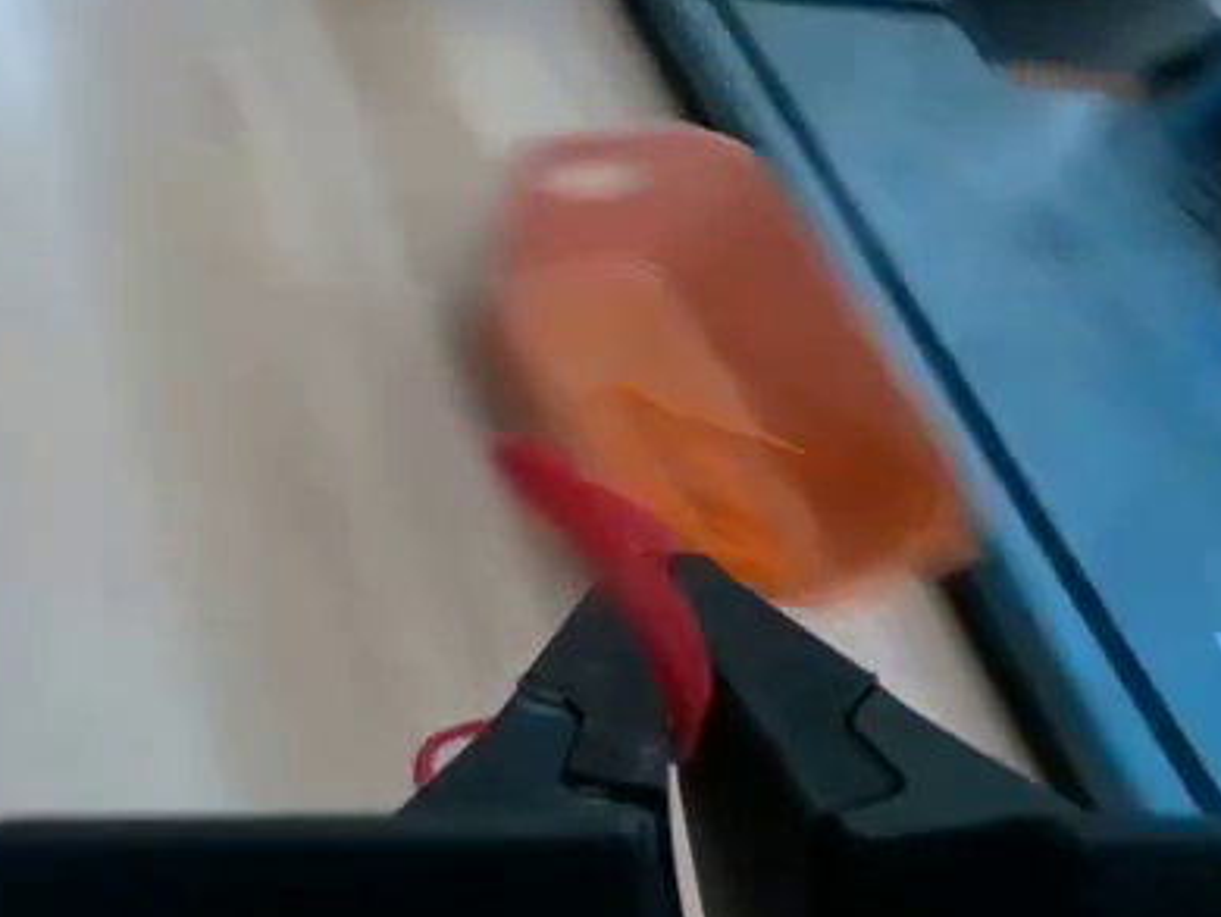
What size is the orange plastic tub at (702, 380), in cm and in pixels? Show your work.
Actual size ≈ 15.7 cm
Edges: (559, 142), (832, 588)
Apparent size = √((832 − 559)² + (588 − 142)²) = 523 px
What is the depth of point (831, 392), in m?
0.33
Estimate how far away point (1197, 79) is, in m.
2.52
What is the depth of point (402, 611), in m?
0.28
